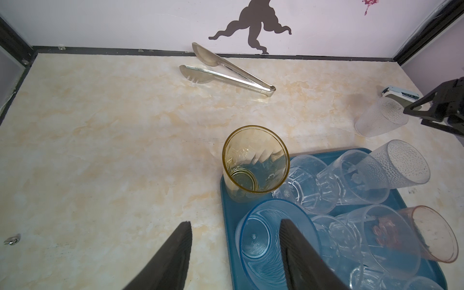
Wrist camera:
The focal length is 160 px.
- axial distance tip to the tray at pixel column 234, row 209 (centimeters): 15
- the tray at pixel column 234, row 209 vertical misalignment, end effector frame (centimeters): 15 down
